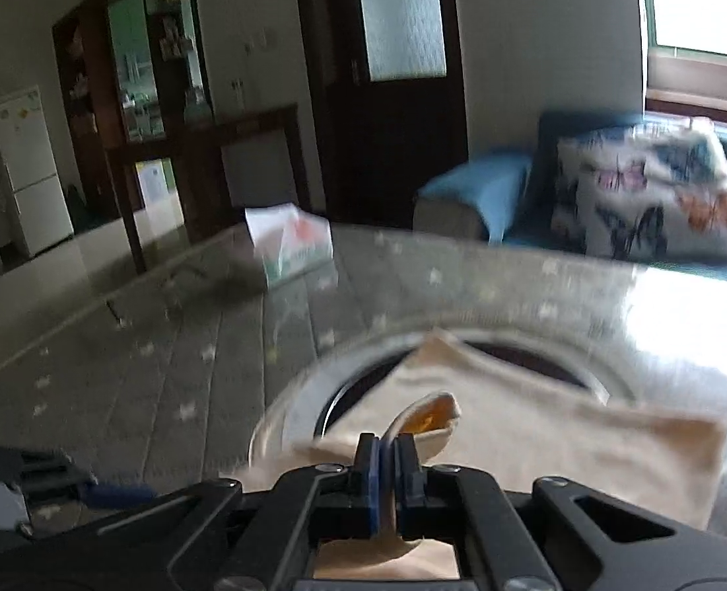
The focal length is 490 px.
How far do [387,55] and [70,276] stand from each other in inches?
99.01

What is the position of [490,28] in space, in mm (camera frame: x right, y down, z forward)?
(520, -1131, 1800)

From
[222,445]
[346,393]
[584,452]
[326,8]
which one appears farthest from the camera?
[326,8]

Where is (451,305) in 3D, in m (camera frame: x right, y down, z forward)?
(0.097, 0.010, 0.536)

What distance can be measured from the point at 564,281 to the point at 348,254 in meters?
0.304

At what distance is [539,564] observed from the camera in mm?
58

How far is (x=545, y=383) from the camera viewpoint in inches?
15.30

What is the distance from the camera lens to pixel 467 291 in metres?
0.557

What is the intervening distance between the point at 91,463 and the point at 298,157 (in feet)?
8.057

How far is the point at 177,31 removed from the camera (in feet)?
9.669

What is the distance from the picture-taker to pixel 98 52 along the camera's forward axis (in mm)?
3508

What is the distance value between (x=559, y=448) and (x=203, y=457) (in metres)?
0.274

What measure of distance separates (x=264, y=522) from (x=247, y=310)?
0.528 metres

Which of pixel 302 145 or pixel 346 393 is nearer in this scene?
pixel 346 393

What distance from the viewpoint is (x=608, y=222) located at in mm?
1339

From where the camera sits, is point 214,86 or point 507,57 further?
point 214,86

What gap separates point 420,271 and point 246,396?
289 mm

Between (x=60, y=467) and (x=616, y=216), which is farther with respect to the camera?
(x=616, y=216)

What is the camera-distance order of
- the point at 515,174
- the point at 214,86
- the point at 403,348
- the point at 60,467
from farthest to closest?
the point at 214,86
the point at 515,174
the point at 403,348
the point at 60,467

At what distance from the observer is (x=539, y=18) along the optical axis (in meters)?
1.670

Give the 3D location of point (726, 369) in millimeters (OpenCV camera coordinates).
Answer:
(337, 63, 363)

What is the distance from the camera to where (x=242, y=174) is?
2920 millimetres

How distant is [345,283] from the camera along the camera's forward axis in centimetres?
61.5
